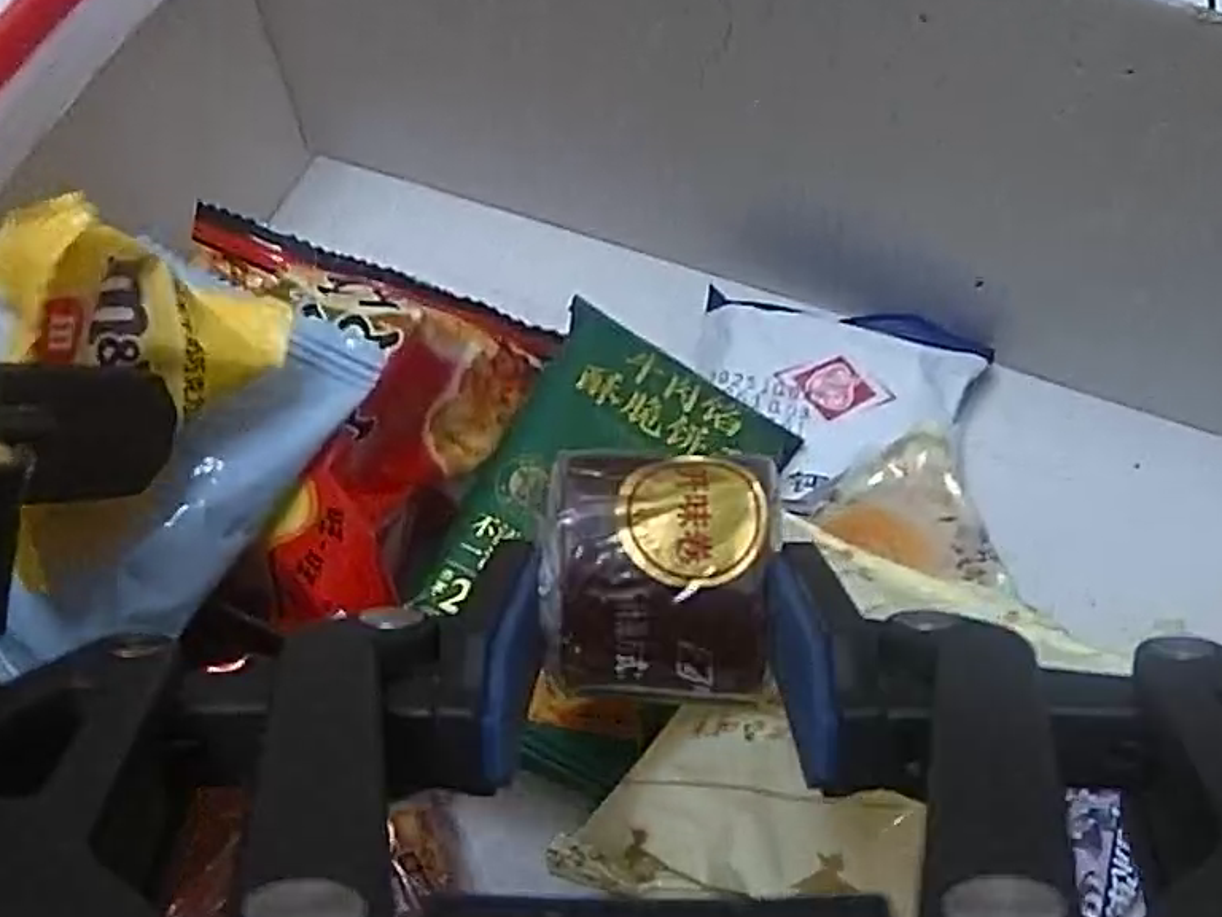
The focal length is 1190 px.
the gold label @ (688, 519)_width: 18 mm
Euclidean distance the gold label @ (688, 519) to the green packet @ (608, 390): 81 mm
